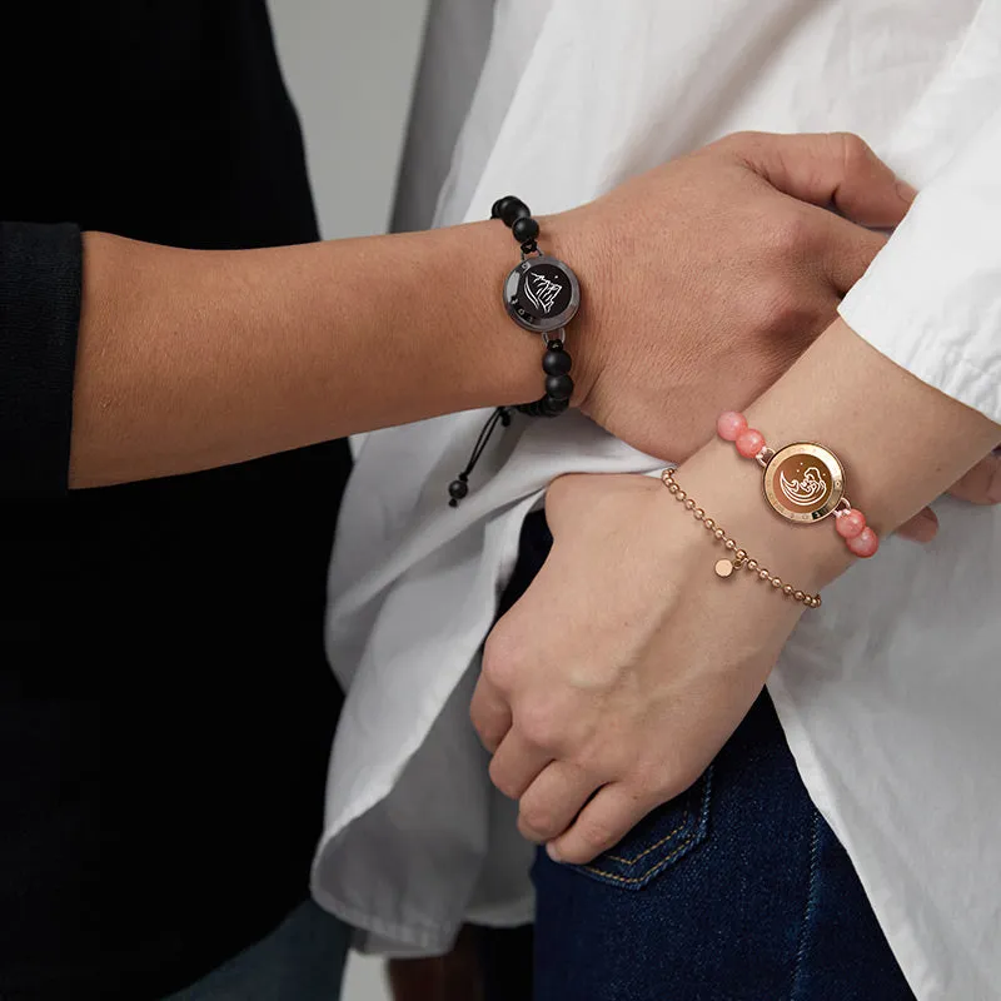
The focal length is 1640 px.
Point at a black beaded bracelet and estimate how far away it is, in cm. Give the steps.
Pixel: (538, 315)
Edge pixels: (456, 506), (528, 208)
Apparent size = sqrt((528 - 456)**2 + (506 - 208)**2) = 307 px
Physical size ~ 9.4 cm
Distance = focal length * physical size / apparent size = 1640 * 9.4 / 307 = 50.2 cm
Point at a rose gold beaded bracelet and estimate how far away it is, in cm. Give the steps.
Pixel: (735, 548)
Edge pixels: (661, 481), (818, 607)
Apparent size = sqrt((818 - 661)**2 + (607 - 481)**2) = 201 px
Physical size ~ 5.8 cm
Distance = focal length * physical size / apparent size = 1640 * 5.8 / 201 = 47.3 cm
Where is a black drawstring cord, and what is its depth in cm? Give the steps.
Pixel: (476, 454)
Edge pixels: (448, 504), (504, 407)
Apparent size = sqrt((504 - 448)**2 + (504 - 407)**2) = 112 px
Physical size ~ 3.8 cm
Distance = focal length * physical size / apparent size = 1640 * 3.8 / 112 = 55.6 cm
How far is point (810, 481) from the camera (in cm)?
46.2
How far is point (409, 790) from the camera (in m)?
0.610
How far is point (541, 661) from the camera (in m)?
0.493
